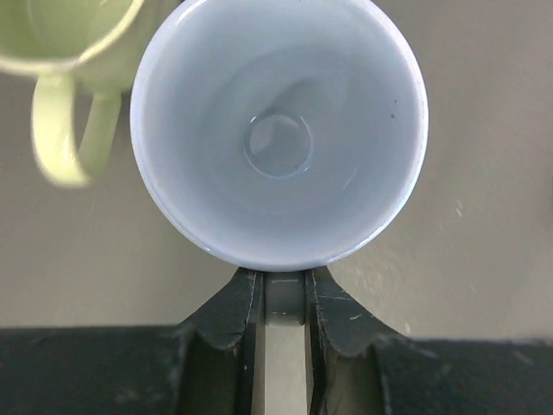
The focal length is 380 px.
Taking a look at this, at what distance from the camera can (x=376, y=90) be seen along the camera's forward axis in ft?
0.41

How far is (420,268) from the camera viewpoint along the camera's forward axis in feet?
0.83

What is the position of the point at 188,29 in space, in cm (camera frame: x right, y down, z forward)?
(-2.7, -5.4, 11.8)

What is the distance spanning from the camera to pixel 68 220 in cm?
22.2

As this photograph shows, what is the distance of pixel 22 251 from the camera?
222 mm

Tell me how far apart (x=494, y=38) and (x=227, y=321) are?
0.25 m

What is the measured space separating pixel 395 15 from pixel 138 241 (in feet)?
0.67

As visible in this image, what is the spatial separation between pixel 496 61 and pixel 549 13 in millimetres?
46

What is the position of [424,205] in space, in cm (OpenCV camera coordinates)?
(9.6, -0.1, 24.6)

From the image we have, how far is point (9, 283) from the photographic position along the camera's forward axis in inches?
8.80

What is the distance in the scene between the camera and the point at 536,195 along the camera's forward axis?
254mm

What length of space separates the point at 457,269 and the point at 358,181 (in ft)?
0.53

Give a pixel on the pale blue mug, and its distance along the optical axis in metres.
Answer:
(278, 123), 0.185 metres

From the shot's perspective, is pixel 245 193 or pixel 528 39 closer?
pixel 245 193

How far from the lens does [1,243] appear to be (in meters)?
0.22

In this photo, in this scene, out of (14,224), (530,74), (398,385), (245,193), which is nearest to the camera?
(398,385)

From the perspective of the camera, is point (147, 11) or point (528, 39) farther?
point (528, 39)

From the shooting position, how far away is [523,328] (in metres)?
0.27
